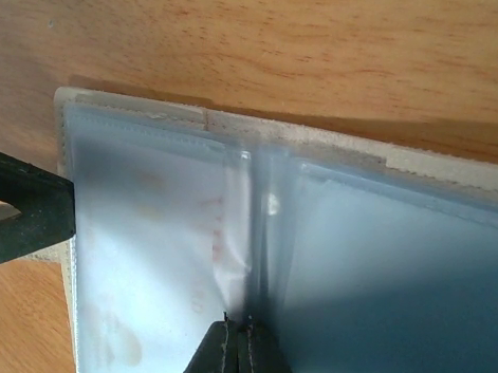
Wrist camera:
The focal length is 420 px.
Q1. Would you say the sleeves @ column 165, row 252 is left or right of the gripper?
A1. Left

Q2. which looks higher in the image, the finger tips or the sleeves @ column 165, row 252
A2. The sleeves @ column 165, row 252

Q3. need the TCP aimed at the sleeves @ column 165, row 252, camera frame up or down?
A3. Up

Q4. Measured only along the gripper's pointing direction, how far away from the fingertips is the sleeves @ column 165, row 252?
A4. About 1.4 cm

